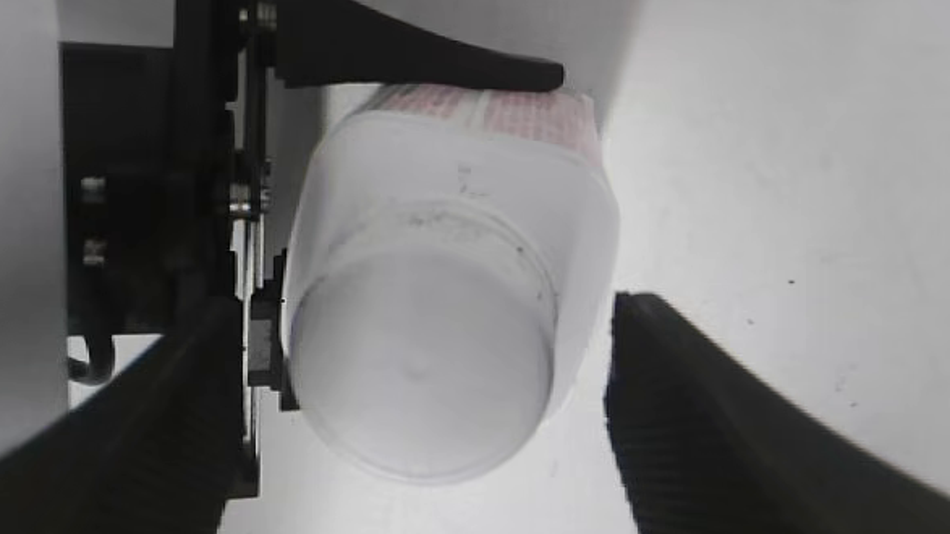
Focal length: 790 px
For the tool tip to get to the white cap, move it 1 mm left, 7 mm up and 5 mm back.
